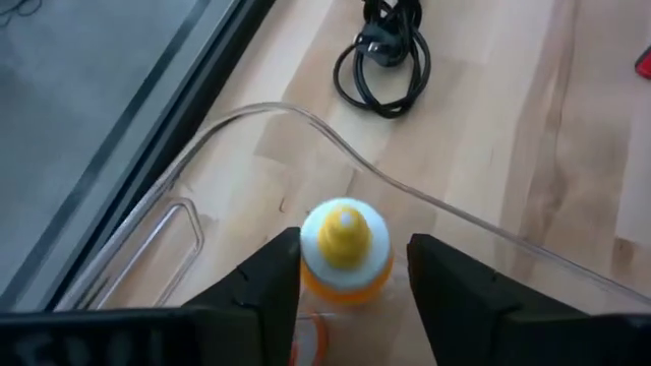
### by how far is the yellow bottle located at 347,262 above or below the gripper axis in the wrist cam image
In mm, please. A rough figure will do.
down 4 millimetres

### What lateral offset do the fingertips have to make up to be aligned with the yellow bottle located at 347,262? In mm, please. A rough figure will do.
left 4 millimetres

### i need the depth for the yellow bottle located at 347,262
In mm, please. A rough figure will do.
about 107 millimetres

